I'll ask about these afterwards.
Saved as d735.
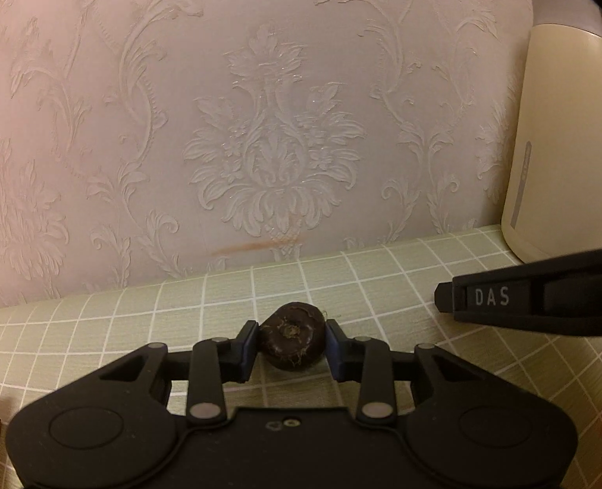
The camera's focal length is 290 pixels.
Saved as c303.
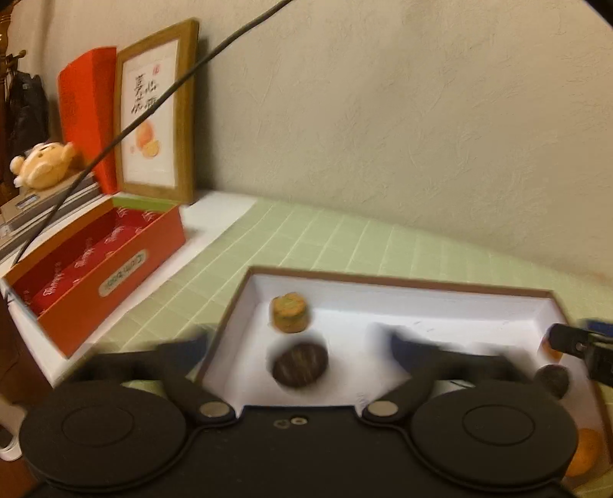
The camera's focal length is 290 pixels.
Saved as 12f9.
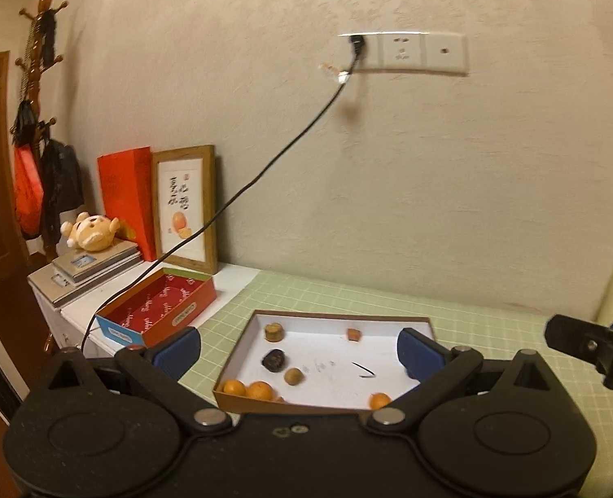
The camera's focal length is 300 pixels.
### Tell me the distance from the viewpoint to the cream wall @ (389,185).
61.8 cm

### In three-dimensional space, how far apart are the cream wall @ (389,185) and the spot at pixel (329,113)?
20.2 cm

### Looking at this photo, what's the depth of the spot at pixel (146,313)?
63.0 cm

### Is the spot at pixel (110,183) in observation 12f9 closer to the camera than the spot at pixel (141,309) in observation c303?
No

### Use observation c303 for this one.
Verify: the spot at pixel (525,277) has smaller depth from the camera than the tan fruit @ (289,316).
No

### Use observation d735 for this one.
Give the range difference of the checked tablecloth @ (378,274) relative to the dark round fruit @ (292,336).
7.9 cm

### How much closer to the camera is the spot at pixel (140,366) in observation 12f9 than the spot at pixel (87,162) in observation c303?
45.7 cm

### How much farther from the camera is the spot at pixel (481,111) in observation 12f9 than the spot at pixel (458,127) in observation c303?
15.9 cm

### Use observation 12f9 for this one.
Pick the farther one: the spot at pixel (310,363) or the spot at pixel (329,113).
The spot at pixel (329,113)

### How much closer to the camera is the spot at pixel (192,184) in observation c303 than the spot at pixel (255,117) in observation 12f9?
20.4 cm

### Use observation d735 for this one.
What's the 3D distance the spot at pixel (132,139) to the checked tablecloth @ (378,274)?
21.5 cm

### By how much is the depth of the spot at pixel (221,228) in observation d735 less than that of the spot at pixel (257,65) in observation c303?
14.4 cm

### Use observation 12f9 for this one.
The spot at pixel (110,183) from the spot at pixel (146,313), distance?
52.5 cm

